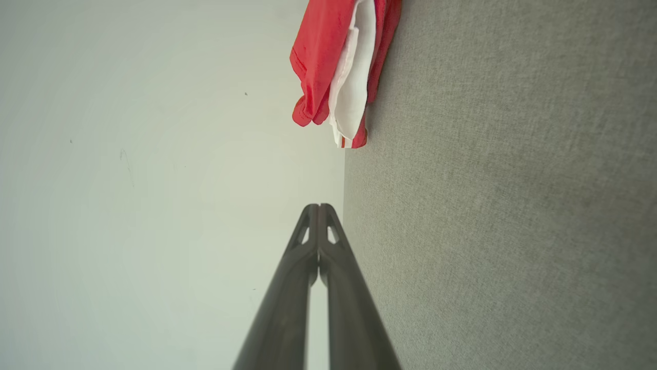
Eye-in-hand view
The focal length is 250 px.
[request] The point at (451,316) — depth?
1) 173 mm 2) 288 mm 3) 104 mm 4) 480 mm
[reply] 1)
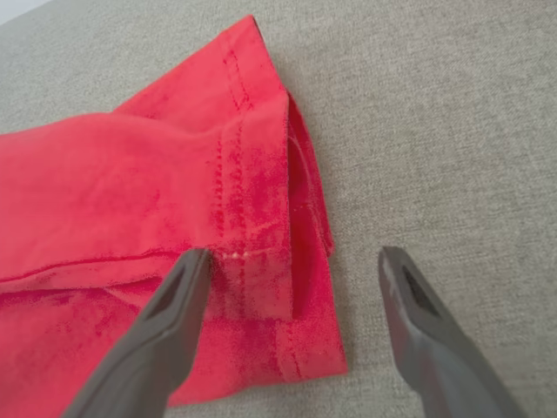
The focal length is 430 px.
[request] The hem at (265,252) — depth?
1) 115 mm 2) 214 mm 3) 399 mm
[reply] 1)
